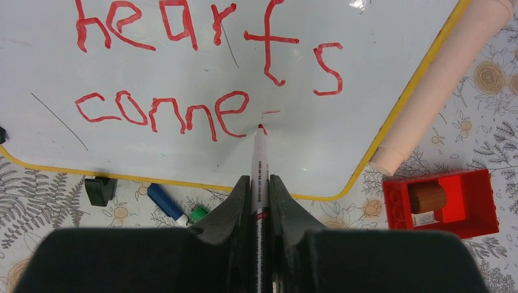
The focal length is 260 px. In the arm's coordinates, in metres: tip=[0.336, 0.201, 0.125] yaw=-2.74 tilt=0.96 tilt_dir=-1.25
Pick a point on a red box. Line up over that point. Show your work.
Red box: pixel (466, 217)
Going straight down, the gripper lands at: (260, 181)
Offset right in the picture: about 0.228 m
Offset up in the picture: about -0.044 m
Picture right, in the arm's axes = (cos(yaw), sin(yaw)) = (cos(-2.74), sin(-2.74)) = (-0.920, -0.391)
Picture up, in the arm's axes = (-sin(yaw), cos(yaw)) = (0.391, -0.920)
Move = offset right * picture right + offset up * picture up = 0.228 * (-0.920, -0.391) + (-0.044) * (0.391, -0.920) = (-0.227, -0.049) m
Target = tip + move = (0.336, 0.201) + (-0.227, -0.049) = (0.109, 0.152) m
Distance to move = sqrt((-0.227)^2 + (-0.049)^2) = 0.232 m
Lined up already (within 0.02 m)? 0.232 >= 0.02, so no
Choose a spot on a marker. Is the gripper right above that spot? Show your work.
Marker: pixel (157, 195)
Going straight down, the gripper lands at: (260, 181)
Offset right in the picture: about -0.089 m
Offset up in the picture: about -0.017 m
Picture right, in the arm's axes = (cos(yaw), sin(yaw)) = (cos(-2.74), sin(-2.74)) = (-0.920, -0.391)
Picture up, in the arm's axes = (-sin(yaw), cos(yaw)) = (0.391, -0.920)
Move = offset right * picture right + offset up * picture up = -0.089 * (-0.920, -0.391) + (-0.017) * (0.391, -0.920) = (0.075, 0.050) m
Target = tip + move = (0.336, 0.201) + (0.075, 0.050) = (0.411, 0.251) m
Distance to move = sqrt(0.075^2 + 0.050^2) = 0.090 m
Lined up (within 0.02 m)? 0.090 >= 0.02, so no
